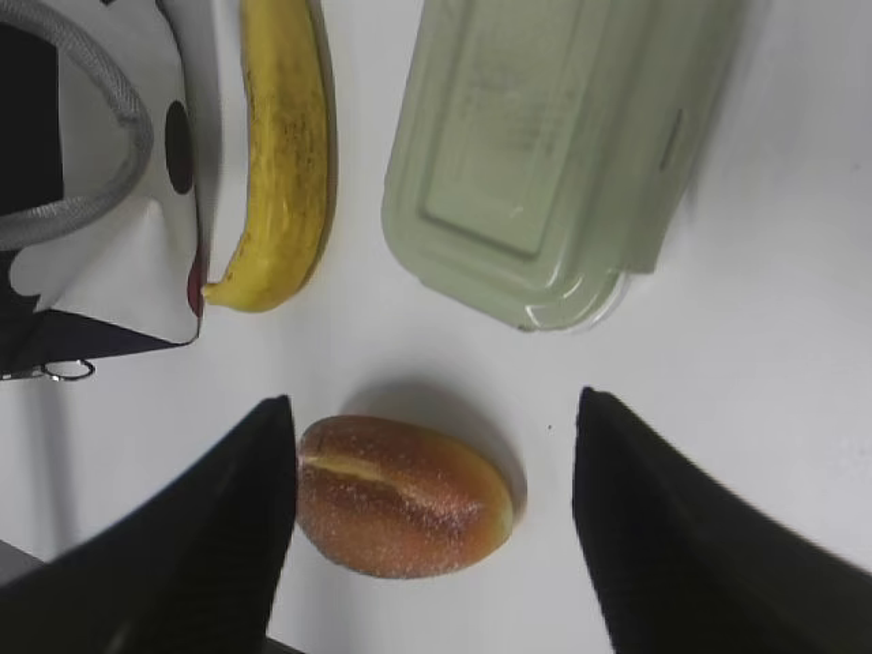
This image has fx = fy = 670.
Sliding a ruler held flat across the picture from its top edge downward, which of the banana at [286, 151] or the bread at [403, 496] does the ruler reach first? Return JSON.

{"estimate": "the banana"}

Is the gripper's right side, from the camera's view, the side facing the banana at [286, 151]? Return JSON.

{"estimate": "no"}

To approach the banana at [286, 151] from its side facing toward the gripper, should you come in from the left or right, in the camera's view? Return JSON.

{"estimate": "right"}

